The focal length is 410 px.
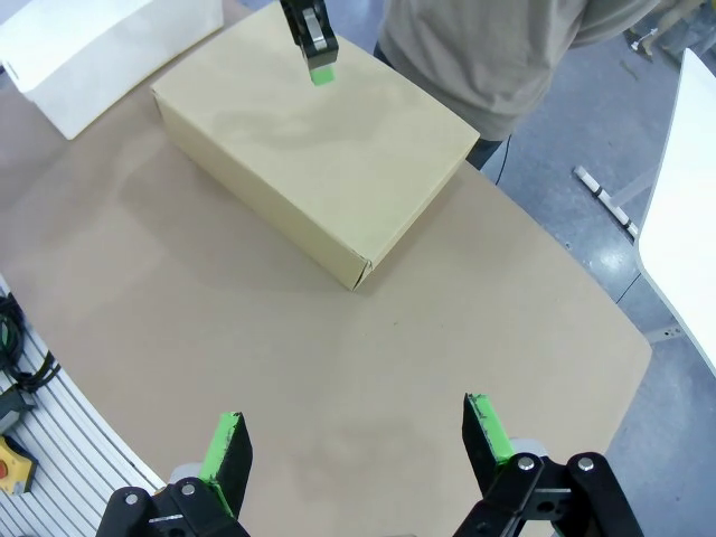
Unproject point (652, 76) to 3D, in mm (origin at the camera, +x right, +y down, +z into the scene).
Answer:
(2085, -1406, 2082)

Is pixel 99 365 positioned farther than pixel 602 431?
No

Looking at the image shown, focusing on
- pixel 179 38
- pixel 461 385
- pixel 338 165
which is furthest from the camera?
pixel 179 38

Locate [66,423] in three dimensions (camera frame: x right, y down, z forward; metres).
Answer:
(-0.477, 0.242, 0.523)

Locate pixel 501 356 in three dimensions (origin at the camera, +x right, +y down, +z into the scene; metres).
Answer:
(0.189, 0.104, 0.504)

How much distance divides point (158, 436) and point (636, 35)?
3.569 metres

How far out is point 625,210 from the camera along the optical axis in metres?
1.694

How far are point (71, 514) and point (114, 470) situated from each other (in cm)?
13.9

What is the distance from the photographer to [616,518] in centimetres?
6.7

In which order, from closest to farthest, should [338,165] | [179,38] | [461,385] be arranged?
[338,165] < [461,385] < [179,38]

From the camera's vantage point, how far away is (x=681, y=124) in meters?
0.730

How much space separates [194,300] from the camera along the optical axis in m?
0.472

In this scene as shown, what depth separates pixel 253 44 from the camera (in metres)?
0.439

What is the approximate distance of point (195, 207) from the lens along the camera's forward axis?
1.648 ft

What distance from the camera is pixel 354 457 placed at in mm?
451

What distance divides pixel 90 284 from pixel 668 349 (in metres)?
2.100

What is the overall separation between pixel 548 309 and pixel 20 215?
2.596 ft

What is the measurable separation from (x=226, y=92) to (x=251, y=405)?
0.362 metres

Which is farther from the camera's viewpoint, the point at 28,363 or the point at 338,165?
the point at 28,363

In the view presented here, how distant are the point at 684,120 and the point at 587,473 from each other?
3.627 ft

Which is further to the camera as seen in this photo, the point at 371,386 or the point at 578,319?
the point at 578,319

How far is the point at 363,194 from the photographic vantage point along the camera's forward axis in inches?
16.01

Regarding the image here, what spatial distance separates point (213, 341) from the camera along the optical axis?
463 millimetres
